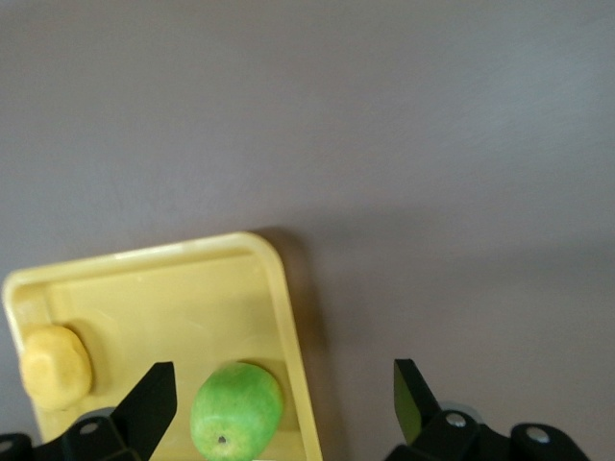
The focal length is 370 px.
<question>Depth to the potato at (55, 364), please.</question>
<answer>36.9 cm</answer>
<question>Is the point at (579, 267) located more distant from the camera compared to the point at (230, 133)? True or false?</question>
<answer>false</answer>
<question>Which has the larger distance to the camera, the point at (189, 346) or the apple at (234, 409)?</question>
<answer>the point at (189, 346)</answer>
<question>Tell me the distance from the viewpoint to the point at (590, 153).</question>
<answer>25.9 cm</answer>
